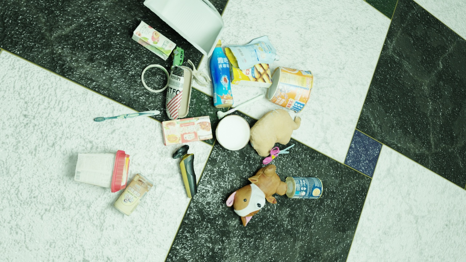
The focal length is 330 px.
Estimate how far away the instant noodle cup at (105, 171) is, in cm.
92.7
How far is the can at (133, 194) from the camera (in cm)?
97.1
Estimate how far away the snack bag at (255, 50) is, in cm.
112.5
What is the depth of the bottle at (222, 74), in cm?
108.4
